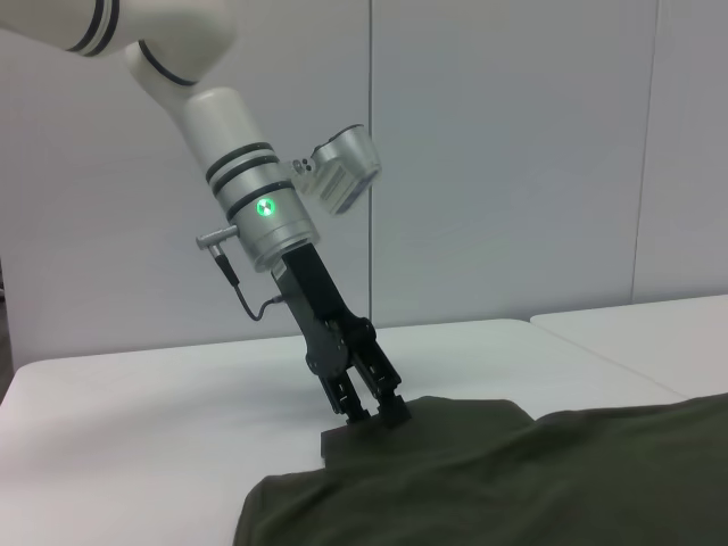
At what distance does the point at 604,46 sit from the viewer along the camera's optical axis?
0.87 metres

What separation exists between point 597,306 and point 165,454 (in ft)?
2.14

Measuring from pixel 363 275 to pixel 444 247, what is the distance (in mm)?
111

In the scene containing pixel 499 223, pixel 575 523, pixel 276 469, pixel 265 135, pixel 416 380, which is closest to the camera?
pixel 575 523

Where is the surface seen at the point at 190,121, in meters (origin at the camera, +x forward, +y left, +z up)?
(0.534, 0.139, 0.119)

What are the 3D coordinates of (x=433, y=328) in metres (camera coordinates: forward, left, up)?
(0.857, -0.079, -0.066)

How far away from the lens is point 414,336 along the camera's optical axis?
32.44 inches

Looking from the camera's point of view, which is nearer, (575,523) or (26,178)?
(575,523)

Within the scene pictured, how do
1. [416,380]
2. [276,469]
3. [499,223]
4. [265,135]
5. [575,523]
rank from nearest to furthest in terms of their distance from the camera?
1. [575,523]
2. [276,469]
3. [416,380]
4. [265,135]
5. [499,223]

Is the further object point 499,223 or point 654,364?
point 499,223

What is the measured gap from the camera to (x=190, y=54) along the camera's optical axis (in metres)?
0.51

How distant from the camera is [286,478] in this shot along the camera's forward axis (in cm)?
46.4

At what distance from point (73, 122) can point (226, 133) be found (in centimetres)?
26.3

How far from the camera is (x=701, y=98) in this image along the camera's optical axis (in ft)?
3.06

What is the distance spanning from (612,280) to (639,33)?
1.062 ft

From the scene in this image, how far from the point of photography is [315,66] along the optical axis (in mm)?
772

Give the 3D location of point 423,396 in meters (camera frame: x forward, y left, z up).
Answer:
(0.625, -0.048, -0.110)

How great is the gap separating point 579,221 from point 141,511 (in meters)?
0.68

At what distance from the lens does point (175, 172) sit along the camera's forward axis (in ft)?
2.45

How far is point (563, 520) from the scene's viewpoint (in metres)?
0.41

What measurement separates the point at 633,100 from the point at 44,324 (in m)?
0.76

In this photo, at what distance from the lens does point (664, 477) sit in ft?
1.56

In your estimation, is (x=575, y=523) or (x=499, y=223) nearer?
(x=575, y=523)
